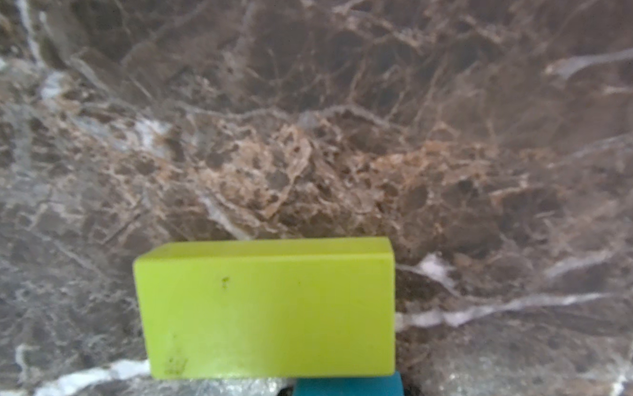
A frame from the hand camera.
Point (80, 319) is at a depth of 9.9 cm.
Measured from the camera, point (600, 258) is 7.9 cm away.
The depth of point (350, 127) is 8.2 cm.
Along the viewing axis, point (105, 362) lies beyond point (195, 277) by 2.5 cm.
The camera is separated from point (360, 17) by 7.9 cm.
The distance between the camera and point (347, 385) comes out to 7.9 cm.
